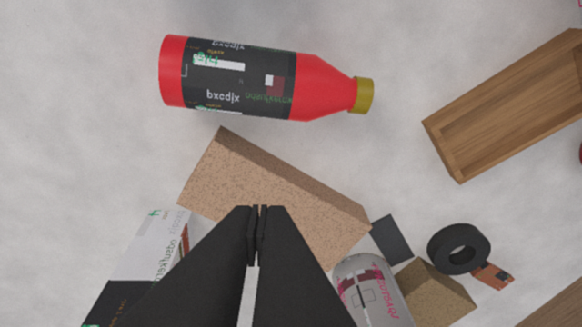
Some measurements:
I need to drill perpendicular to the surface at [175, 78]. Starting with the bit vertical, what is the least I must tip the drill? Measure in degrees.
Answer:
3°
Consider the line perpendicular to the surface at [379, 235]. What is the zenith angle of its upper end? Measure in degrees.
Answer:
0°
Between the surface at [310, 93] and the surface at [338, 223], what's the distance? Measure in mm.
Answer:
139 millimetres
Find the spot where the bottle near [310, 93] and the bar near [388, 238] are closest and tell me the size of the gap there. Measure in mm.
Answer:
141 millimetres
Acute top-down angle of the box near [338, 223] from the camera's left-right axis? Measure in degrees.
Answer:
34°
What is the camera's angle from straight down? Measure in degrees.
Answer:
28°
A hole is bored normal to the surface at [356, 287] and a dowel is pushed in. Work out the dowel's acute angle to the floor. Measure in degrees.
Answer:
0°
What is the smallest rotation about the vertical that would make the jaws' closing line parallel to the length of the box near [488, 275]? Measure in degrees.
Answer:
33°
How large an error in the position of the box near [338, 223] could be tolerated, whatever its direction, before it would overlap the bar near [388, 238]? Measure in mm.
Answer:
22 millimetres
